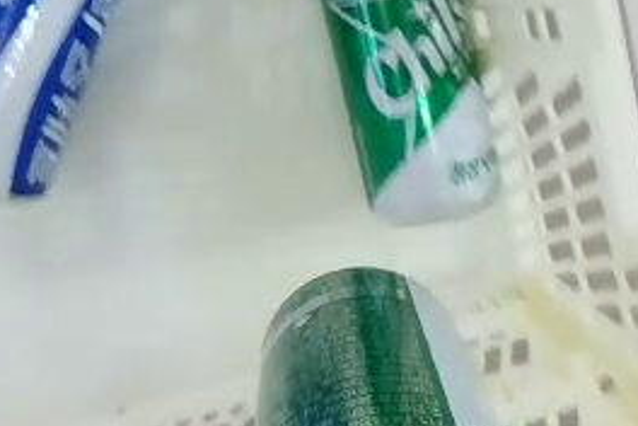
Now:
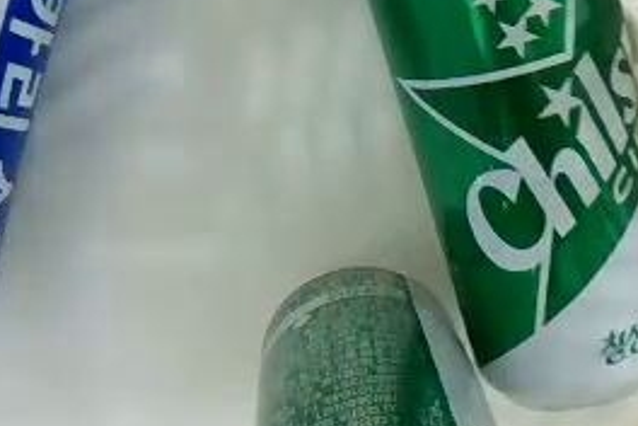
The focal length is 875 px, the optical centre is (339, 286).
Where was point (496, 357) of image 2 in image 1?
[380, 185]
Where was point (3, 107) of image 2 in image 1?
[93, 12]
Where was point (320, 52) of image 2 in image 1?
[279, 11]
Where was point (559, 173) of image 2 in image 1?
[419, 50]
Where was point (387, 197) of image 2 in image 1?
[320, 106]
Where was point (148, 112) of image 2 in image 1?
[169, 46]
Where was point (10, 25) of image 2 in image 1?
out of view
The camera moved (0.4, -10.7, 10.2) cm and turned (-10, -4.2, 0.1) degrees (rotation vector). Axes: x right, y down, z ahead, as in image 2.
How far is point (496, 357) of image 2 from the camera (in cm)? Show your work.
Same point in image 1: (380, 185)
Lens distortion: small
With the camera's turn undone = (380, 185) rotated by (10, 4.2, -0.1) degrees = (447, 24)
Disparity in y = 24 − 357 = -333 px
Pixels from centre = 24 − 286 = -262 px
Depth = (focal length × move down − pixels from centre × move ahead) ÷ disparity = (875 × (-10.7) − (-262) × 10.2) ÷ (-333) = (-9362.5 − (-2672.4)) ÷ (-333) = -6690.1 ÷ (-333) = 20.1 cm
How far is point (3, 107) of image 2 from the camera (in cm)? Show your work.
Same point in image 1: (93, 12)
Lens distortion: too large to triangulate
Estimated depth ≈ 17.0 cm
